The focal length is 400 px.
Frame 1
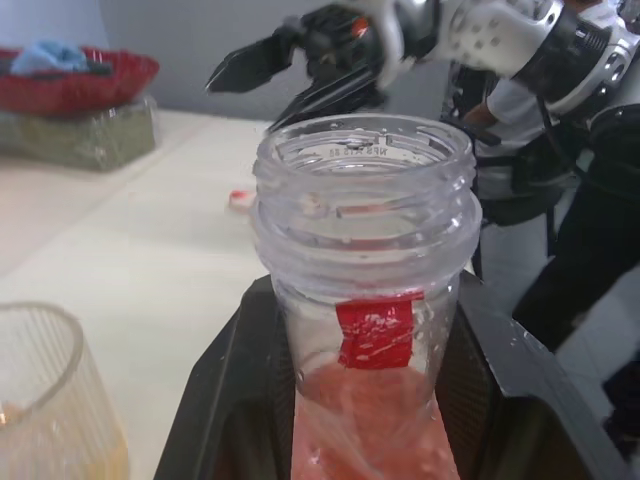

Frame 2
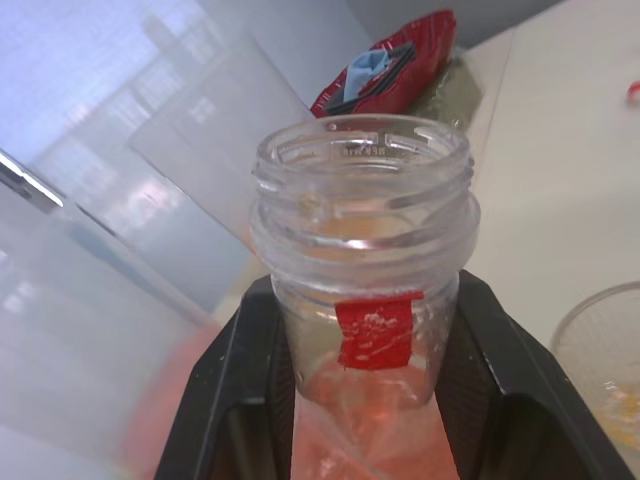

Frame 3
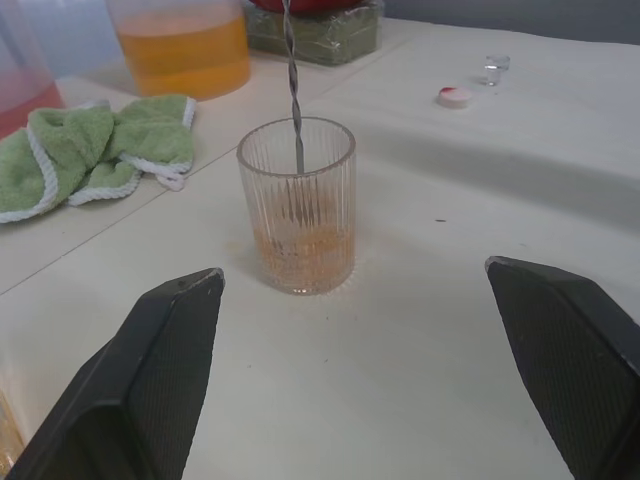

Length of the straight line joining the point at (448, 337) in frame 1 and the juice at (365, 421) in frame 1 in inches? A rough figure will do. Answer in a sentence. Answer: A straight line from the point at (448, 337) in frame 1 to the juice at (365, 421) in frame 1 would be 1 in long.
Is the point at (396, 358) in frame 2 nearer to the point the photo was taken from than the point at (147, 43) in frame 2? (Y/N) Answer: Y
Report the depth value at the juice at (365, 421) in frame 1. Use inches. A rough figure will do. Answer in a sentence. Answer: From where the picture was taken, the juice at (365, 421) in frame 1 is about 3 in away.
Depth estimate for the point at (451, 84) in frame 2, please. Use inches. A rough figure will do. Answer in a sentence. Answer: By my estimate, the point at (451, 84) in frame 2 is 19 in from the camera.
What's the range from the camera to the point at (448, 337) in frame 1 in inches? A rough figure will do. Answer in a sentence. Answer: The range from the camera to the point at (448, 337) in frame 1 is 3 in.
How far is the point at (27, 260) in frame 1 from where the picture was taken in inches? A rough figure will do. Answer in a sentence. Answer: The depth at the point at (27, 260) in frame 1 is 13 in.
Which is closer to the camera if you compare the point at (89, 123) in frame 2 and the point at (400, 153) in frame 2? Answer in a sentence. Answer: When the point at (89, 123) in frame 2 and the point at (400, 153) in frame 2 are compared by distance to the camera, the closer is the point at (400, 153) in frame 2.
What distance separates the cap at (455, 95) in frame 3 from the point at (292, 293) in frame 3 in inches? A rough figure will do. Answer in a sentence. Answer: A string stretched from the cap at (455, 95) in frame 3 to the point at (292, 293) in frame 3 would measure 13 in.
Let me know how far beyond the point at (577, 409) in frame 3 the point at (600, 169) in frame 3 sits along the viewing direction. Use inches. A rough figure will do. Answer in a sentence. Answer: Relative to the point at (577, 409) in frame 3, the point at (600, 169) in frame 3 is further back by 11 in.
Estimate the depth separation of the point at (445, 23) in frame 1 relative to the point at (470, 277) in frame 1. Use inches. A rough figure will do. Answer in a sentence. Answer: Along the depth axis, the point at (445, 23) in frame 1 lies beyond the point at (470, 277) in frame 1 by 7 in.
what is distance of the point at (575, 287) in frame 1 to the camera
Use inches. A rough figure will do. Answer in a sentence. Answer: The point at (575, 287) in frame 1 appears at a camera distance of 38 in.
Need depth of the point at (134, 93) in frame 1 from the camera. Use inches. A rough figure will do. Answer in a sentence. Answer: The point at (134, 93) in frame 1 appears at a camera distance of 19 in.
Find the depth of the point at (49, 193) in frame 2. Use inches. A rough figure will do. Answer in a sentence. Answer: From where the picture was taken, the point at (49, 193) in frame 2 is about 25 in away.
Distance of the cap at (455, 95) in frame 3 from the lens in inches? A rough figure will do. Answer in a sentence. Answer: The distance between the lens and the cap at (455, 95) in frame 3 is 17 in.
